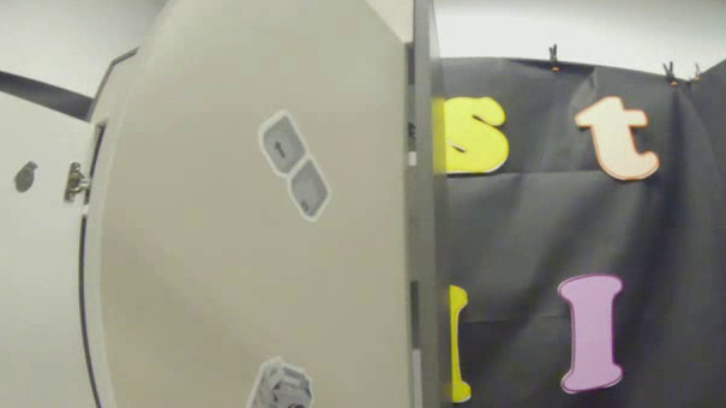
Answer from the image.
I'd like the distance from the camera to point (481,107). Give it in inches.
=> about 38 inches
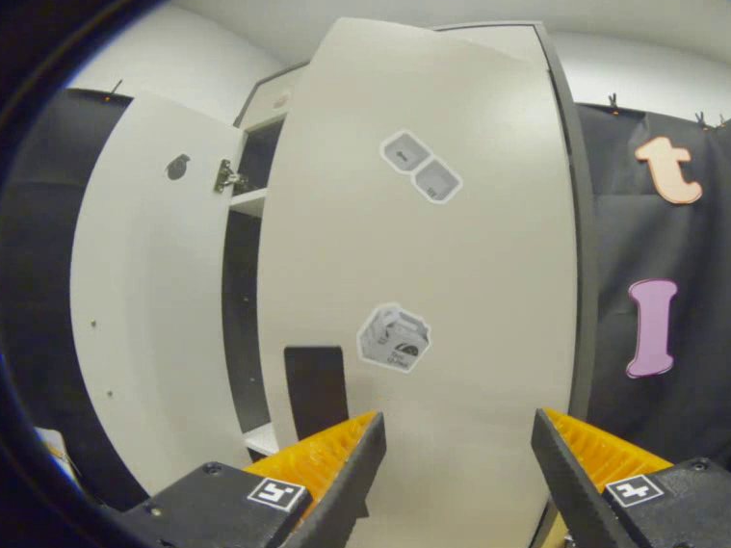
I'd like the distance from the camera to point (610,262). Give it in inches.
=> about 24 inches
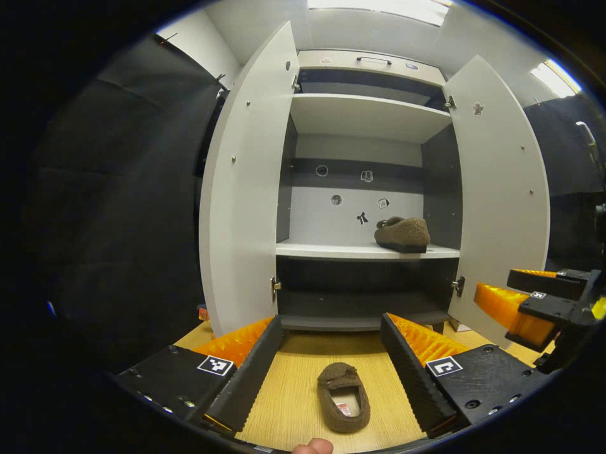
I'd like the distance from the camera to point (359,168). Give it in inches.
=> about 25 inches
